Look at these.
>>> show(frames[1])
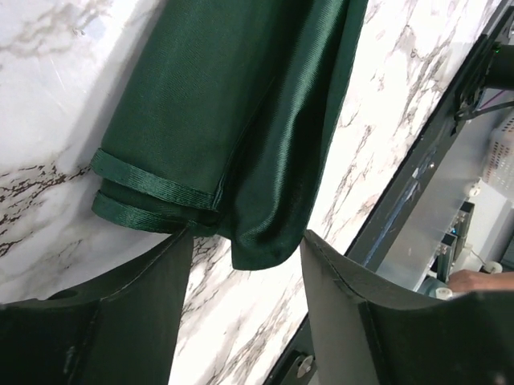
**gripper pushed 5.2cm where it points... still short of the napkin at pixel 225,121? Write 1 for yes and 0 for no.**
0

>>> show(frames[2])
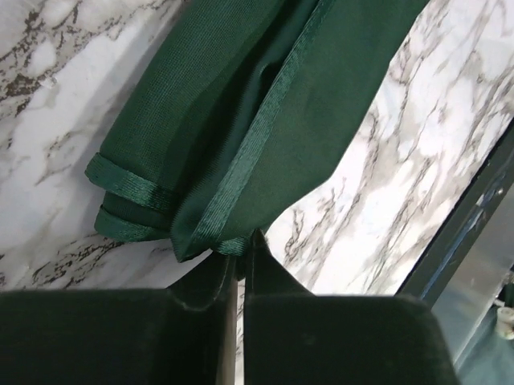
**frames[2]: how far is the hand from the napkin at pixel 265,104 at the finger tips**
6.3cm

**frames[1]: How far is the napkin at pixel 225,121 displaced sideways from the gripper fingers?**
left: 0.9cm

